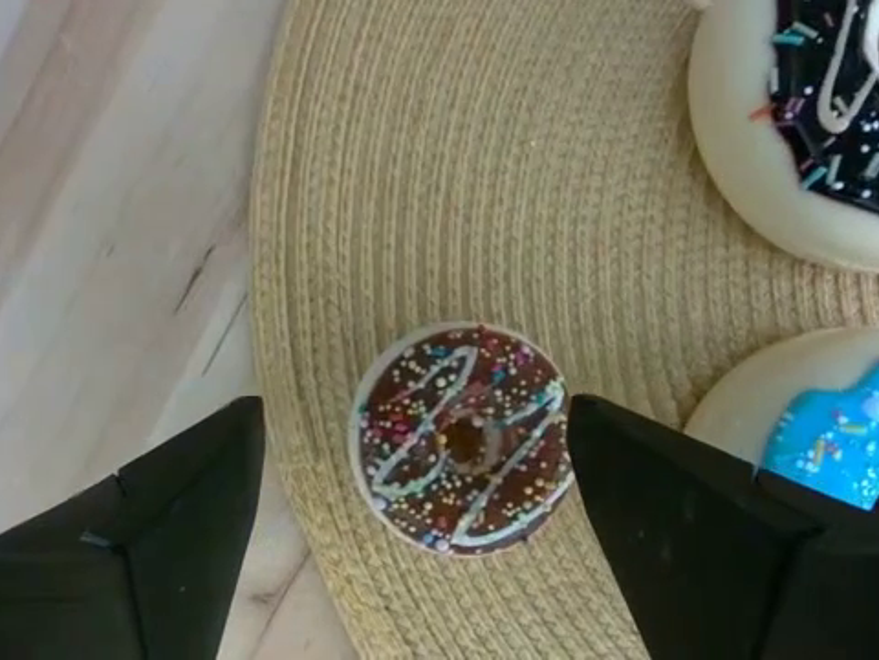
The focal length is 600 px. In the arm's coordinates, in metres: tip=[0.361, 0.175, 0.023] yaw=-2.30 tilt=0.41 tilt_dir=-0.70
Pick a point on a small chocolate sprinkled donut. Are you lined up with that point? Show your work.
Small chocolate sprinkled donut: at (464, 464)
Where the gripper would land: (430, 424)
Error right in the picture ≈ 0.007 m
Error up in the picture ≈ -0.008 m
Picture right, in the arm's axes = (cos(yaw), sin(yaw)) = (cos(-2.30), sin(-2.30)) = (-0.666, -0.746)
Picture up, in the arm's axes = (-sin(yaw), cos(yaw)) = (0.746, -0.666)
Move = error right × picture right + error up × picture up = 0.007 × (-0.666, -0.746) + (-0.008) × (0.746, -0.666) = (-0.011, 0.000) m
New position = tip + move = (0.361, 0.175) + (-0.011, 0.000) = (0.350, 0.175) m
Length of the move = √((-0.011)² + 0.000²) = 0.011 m
Lined up (within 0.02 m)? 0.011 < 0.02, so yes
